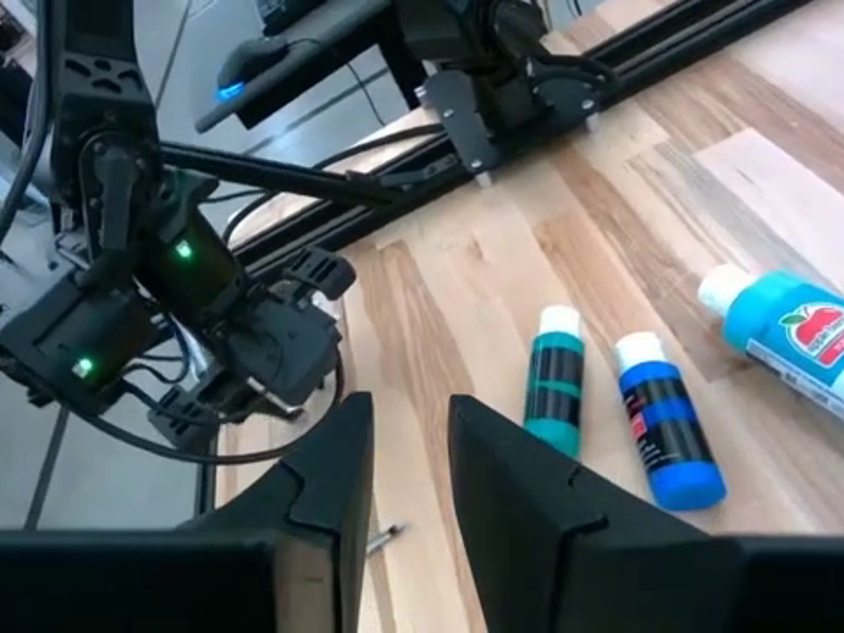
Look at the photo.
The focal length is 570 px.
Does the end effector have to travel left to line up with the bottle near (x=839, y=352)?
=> no
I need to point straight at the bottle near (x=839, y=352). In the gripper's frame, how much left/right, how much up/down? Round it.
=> 0.22m right / 0.05m down.
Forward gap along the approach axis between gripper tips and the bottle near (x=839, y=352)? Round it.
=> About 0.15m.
